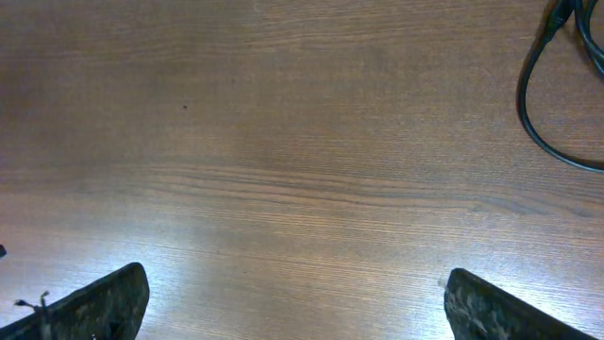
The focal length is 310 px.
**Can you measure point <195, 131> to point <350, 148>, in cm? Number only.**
18.9

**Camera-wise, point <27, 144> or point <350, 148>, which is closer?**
point <350, 148>

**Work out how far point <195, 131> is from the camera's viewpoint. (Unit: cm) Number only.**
37.6

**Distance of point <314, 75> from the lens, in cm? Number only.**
34.2

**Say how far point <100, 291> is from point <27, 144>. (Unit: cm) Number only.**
50.3

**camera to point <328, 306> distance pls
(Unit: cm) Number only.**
34.3

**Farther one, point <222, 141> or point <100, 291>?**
point <222, 141>

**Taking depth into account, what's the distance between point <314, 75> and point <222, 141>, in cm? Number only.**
13.4

